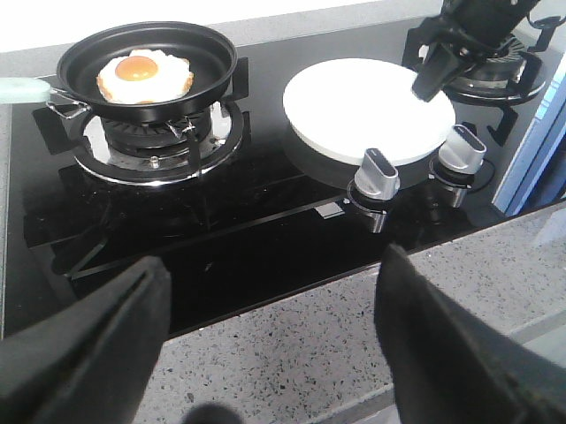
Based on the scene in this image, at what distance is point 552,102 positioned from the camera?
0.535m

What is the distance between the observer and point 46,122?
1.299 ft

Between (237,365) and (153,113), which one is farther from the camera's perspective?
(153,113)

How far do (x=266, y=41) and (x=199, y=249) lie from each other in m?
0.414

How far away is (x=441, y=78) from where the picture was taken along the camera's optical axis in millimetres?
466

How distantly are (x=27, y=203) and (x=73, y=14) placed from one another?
0.347 metres

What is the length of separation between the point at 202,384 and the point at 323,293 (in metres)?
0.107

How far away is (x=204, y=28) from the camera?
465 mm

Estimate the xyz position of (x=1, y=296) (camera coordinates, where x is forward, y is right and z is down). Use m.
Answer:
(0.323, -0.209, 0.077)

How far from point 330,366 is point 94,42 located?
15.02 inches

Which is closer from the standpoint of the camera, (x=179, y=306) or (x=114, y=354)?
(x=114, y=354)

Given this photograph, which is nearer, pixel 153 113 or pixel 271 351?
pixel 271 351

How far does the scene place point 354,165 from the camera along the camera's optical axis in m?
0.439

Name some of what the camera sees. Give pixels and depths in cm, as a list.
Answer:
- fried egg (143, 74): 41.3 cm
- black frying pan (208, 55): 46.2 cm

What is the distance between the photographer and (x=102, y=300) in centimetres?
8.5

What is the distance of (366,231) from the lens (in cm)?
37.5

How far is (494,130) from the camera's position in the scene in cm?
48.8

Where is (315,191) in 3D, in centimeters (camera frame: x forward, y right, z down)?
(41.1, 3.0, -0.1)
